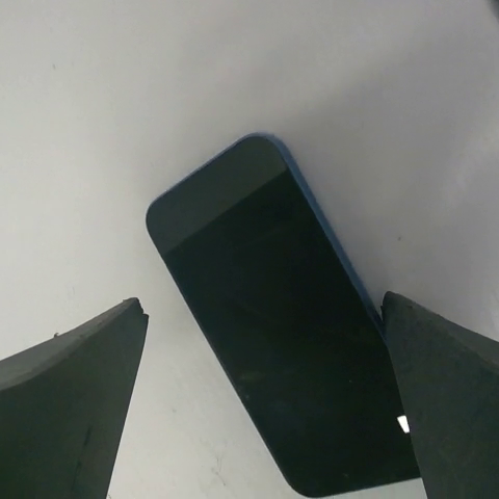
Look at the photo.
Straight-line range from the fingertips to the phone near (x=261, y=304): 0.014 m.
